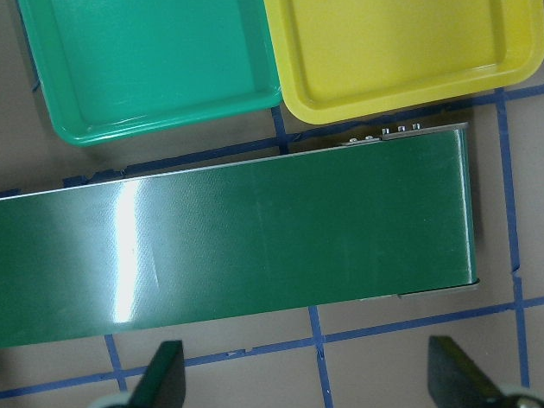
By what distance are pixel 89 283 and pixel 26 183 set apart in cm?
15.2

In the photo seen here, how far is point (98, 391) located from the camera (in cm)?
49.6

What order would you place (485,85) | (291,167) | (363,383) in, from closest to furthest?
(291,167), (485,85), (363,383)

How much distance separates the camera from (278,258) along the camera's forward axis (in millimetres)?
389

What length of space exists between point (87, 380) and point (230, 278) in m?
0.255

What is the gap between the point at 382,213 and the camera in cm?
38.0

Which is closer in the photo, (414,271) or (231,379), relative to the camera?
(414,271)

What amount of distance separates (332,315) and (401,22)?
331 mm

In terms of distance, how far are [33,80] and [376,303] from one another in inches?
18.01

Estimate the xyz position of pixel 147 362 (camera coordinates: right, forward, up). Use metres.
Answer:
(-0.151, 0.488, -0.192)

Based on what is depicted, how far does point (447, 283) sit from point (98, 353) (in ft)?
1.332

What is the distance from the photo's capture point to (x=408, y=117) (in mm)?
433

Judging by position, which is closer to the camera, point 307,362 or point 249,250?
point 249,250

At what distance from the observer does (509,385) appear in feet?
1.580

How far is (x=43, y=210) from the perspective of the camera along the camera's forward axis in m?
0.386

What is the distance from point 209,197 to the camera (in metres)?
0.380

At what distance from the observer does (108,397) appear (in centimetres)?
49.7

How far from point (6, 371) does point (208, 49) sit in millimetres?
458

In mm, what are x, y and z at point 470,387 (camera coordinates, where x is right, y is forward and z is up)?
(56, 114, -52)

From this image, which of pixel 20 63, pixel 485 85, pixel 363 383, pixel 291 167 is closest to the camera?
pixel 291 167

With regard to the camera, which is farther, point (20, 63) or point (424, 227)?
point (20, 63)

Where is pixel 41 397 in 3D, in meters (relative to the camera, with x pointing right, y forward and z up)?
(-0.288, 0.500, -0.241)

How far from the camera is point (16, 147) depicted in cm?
44.7
